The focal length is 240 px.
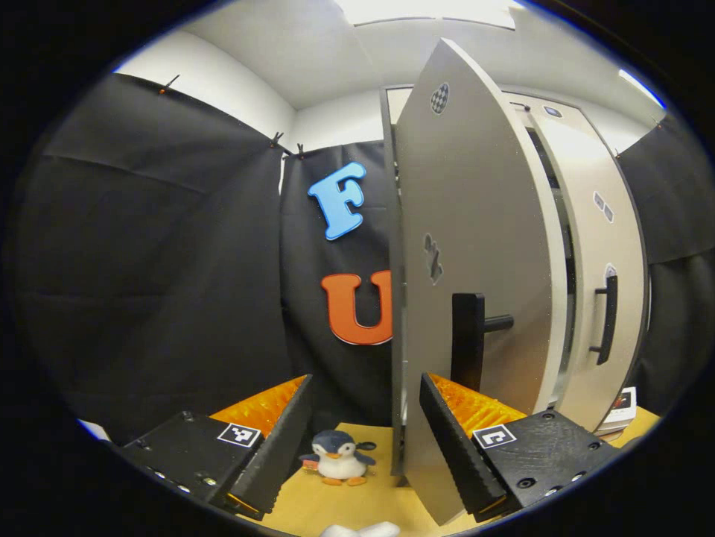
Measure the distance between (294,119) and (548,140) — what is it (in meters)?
1.718

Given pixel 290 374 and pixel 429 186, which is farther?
pixel 290 374

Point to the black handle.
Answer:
[468, 339]

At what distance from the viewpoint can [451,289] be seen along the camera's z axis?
20.9cm

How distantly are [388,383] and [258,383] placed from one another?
48.1cm

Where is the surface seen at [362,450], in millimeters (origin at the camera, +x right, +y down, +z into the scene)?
(4, 717, 601)

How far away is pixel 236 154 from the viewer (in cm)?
67.3

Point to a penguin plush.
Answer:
(340,459)

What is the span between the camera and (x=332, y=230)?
2.974 feet

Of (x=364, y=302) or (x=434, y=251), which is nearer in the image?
(x=434, y=251)

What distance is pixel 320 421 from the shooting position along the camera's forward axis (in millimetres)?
849

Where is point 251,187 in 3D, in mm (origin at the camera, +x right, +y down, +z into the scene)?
(-387, -331, 758)

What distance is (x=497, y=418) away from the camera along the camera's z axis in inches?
2.75

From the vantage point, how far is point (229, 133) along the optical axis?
2.018ft

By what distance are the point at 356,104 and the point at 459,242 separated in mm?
1648

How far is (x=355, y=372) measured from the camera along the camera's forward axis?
83.6 cm

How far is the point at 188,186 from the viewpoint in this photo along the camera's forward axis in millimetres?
531

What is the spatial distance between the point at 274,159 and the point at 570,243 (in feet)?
3.616

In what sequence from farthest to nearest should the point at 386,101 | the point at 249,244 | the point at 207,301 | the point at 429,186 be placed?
the point at 249,244 > the point at 207,301 > the point at 386,101 > the point at 429,186
